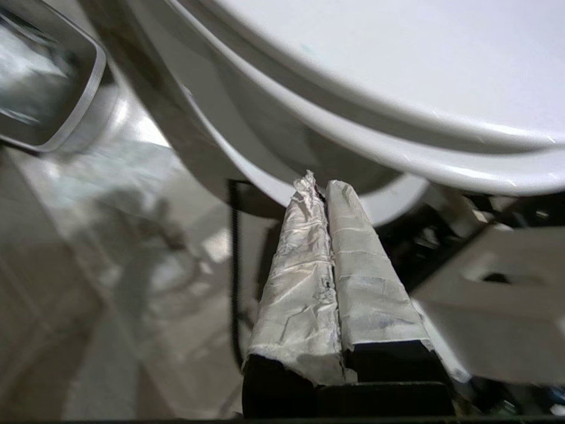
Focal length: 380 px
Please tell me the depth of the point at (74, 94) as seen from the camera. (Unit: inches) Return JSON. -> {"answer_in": 20.0}
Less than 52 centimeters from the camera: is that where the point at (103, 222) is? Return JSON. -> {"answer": false}
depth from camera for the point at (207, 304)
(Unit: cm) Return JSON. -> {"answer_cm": 90.9}
